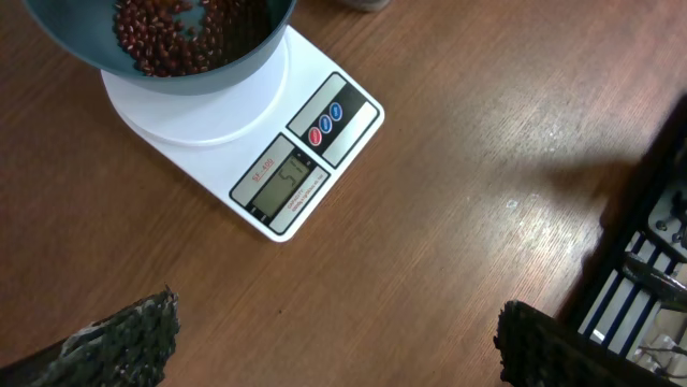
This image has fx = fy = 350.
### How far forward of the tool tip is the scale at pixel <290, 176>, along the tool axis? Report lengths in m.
The scale at pixel <290, 176> is 0.198 m ahead.

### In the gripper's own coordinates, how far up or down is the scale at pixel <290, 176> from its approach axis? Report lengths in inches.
Go 1.7 in down.

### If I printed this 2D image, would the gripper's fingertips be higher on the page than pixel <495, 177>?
No.

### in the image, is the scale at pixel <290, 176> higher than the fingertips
Yes.

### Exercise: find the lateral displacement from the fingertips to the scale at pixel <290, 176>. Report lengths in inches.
Should be 1.8 in to the left.

